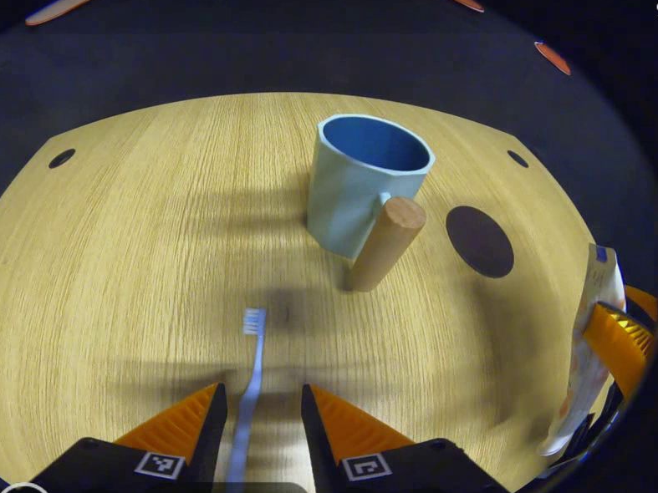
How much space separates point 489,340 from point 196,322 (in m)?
0.23

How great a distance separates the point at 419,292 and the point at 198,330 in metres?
0.16

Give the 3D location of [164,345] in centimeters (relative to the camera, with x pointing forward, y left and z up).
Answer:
(13.6, 10.3, -7.2)

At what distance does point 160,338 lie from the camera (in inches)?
5.43

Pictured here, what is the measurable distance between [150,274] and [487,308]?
278 millimetres

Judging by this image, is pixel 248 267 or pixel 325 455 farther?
pixel 248 267

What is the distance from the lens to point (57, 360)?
10.1 cm

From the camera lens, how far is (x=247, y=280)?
0.17 metres

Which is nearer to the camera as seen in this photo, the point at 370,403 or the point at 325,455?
the point at 325,455

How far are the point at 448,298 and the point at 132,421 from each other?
0.824ft

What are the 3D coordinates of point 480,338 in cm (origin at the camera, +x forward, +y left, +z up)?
(18.3, -13.0, -7.8)

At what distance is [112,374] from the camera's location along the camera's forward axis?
0.11 m

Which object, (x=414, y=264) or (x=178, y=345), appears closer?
(x=178, y=345)

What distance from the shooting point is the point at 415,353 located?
0.17m

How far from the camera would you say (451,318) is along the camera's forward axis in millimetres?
189

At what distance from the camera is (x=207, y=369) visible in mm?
133

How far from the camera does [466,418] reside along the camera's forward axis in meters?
0.14

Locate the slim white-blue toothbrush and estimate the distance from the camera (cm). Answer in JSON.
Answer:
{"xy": [248, 404], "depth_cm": 12.6}
